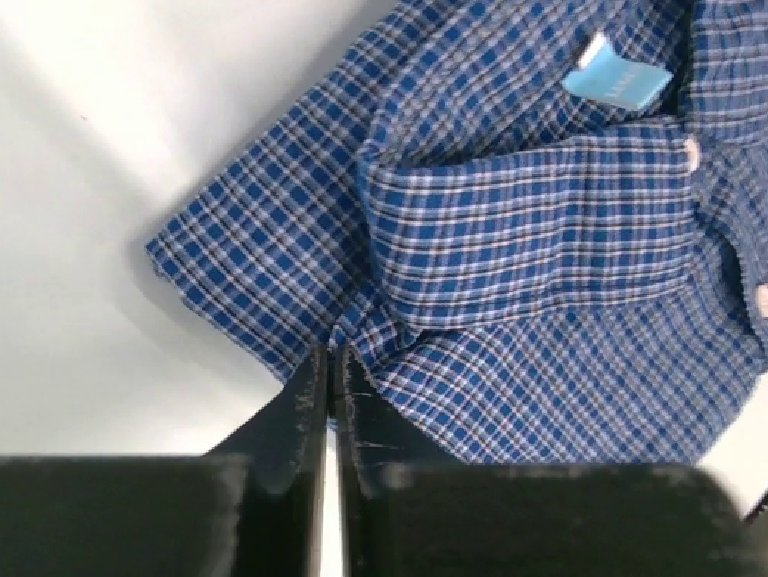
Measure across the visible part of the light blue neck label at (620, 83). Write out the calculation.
Physical span ≈ 2.6 cm
Edge pixels: (579, 60), (654, 102)
Apparent span = √((654 - 579)² + (102 - 60)²) = 86 px
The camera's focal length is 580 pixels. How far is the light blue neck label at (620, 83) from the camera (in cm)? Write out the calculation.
Distance = focal length · physical span / apparent span = 580 · 2.6 / 86 = 17.5 cm
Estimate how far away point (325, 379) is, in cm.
11.7
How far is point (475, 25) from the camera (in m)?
0.149
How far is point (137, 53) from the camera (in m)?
0.142
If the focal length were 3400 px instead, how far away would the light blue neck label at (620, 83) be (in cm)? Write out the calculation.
Distance = focal length · physical span / apparent span = 3400 · 2.6 / 86 = 102.8 cm
